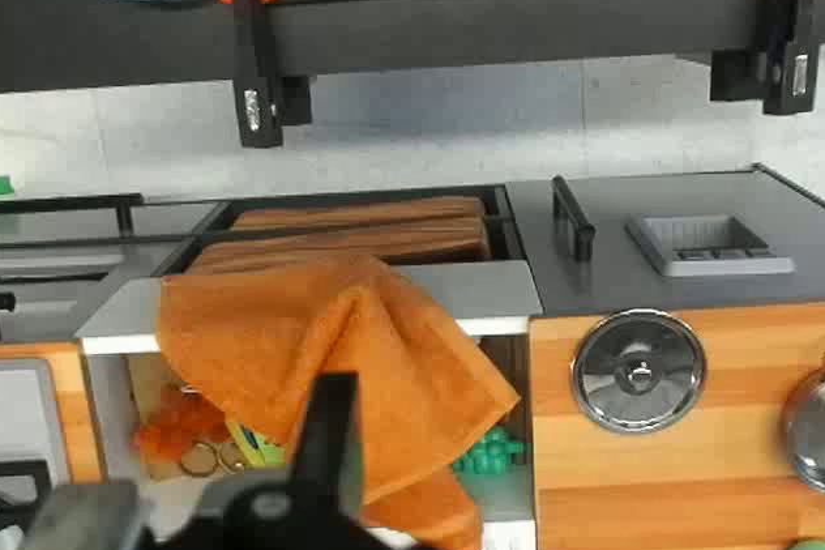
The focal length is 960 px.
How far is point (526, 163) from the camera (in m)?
1.334
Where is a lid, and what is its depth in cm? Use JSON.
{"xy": [638, 363], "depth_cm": 72.6}
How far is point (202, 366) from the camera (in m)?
0.694
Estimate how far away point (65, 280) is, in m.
0.873
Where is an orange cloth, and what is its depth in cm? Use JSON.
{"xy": [280, 324], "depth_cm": 70.4}
